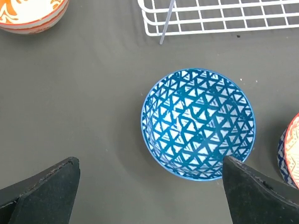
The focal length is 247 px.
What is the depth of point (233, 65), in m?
0.329
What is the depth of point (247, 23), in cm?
34.6
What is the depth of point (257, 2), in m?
0.355
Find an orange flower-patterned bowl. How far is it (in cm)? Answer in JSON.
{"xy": [18, 3], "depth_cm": 31.1}
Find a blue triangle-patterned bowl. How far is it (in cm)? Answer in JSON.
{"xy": [198, 123], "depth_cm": 29.5}
